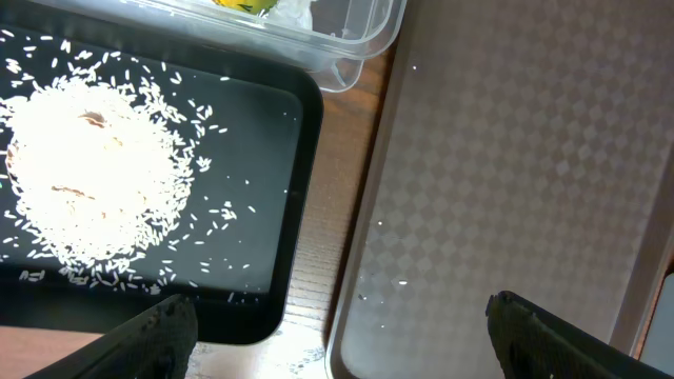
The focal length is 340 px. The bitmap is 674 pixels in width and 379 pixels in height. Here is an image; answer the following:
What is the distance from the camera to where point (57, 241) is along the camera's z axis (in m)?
0.236

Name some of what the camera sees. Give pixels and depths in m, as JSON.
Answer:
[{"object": "brown tray", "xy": [506, 188], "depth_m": 0.293}]

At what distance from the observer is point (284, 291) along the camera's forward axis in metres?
0.262

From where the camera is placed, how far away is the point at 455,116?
27.6cm

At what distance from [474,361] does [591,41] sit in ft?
0.983

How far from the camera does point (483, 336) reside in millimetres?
310

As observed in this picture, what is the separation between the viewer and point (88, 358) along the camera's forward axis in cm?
6.2

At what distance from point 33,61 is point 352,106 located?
213mm

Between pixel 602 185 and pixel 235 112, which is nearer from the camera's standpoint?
pixel 235 112

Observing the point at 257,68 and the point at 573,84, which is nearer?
the point at 257,68

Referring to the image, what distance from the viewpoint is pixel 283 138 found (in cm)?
25.4

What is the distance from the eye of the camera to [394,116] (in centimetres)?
26.7

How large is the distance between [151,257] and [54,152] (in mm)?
95

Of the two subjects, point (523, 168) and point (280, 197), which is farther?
point (523, 168)

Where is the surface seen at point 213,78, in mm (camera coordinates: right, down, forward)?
(-89, -79, 239)

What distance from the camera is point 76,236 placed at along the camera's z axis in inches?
9.34

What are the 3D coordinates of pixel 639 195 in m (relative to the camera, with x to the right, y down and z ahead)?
(0.281, 0.005, 0.317)

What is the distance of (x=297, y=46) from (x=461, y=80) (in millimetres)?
135
